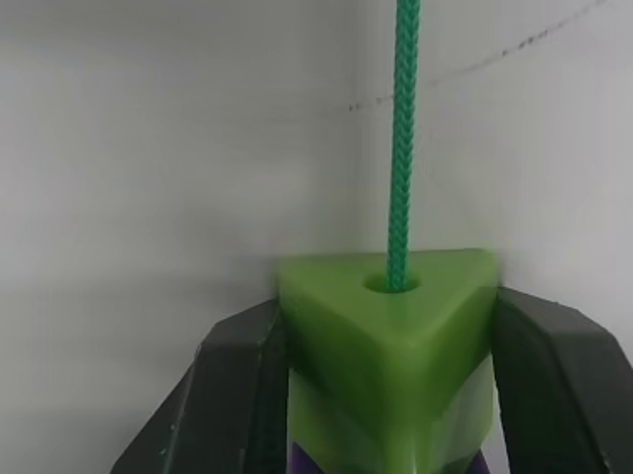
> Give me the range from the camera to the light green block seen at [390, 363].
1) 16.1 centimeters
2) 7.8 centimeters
2
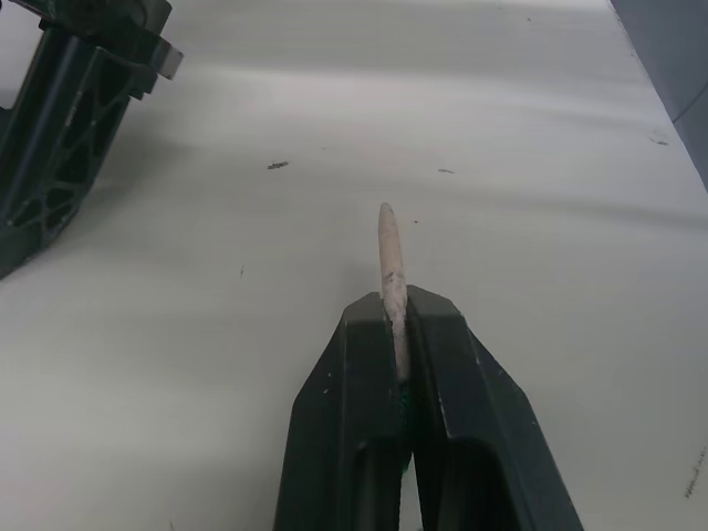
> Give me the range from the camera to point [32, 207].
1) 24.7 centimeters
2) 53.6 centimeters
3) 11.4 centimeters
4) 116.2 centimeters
3
